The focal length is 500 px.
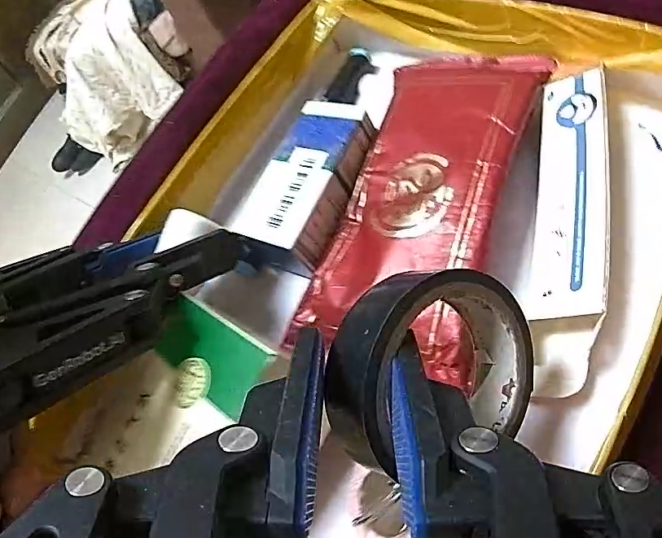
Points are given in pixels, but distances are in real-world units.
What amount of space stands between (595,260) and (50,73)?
266.6 centimetres

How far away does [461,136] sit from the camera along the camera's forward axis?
0.197m

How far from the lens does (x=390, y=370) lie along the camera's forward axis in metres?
0.108

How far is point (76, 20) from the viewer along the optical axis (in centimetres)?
179.9

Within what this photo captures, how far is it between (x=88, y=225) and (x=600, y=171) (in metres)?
0.324

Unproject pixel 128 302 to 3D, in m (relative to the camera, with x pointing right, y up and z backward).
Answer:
(-0.063, -0.011, -0.147)

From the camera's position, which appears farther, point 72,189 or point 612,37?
point 72,189

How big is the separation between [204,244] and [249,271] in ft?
0.124

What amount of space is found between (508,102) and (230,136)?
14.7cm

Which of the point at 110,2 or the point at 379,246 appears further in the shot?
the point at 110,2

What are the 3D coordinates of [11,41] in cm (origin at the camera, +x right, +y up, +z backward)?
(-192.4, 128.1, -230.3)

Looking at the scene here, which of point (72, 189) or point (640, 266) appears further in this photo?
point (72, 189)

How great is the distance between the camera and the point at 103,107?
5.341 feet

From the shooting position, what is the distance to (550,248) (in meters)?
0.164

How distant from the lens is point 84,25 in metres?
1.485

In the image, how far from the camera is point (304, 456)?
0.078 metres

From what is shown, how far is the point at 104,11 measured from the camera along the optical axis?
1435 millimetres

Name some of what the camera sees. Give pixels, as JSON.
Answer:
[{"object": "black tape roll", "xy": [437, 302]}]
